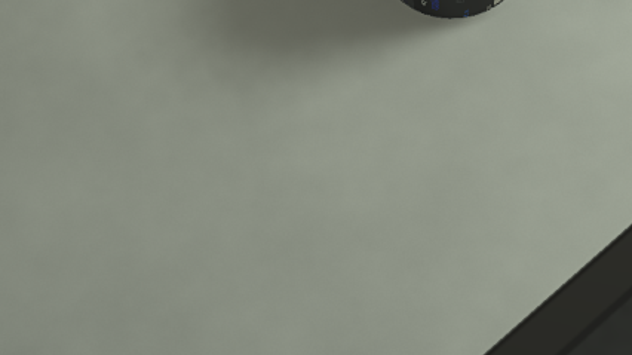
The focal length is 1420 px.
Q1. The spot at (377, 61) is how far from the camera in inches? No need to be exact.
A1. 28 inches

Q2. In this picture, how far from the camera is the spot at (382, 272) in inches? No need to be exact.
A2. 26 inches

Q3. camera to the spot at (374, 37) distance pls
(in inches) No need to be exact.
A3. 28 inches

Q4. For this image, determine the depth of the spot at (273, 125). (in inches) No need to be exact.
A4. 27 inches

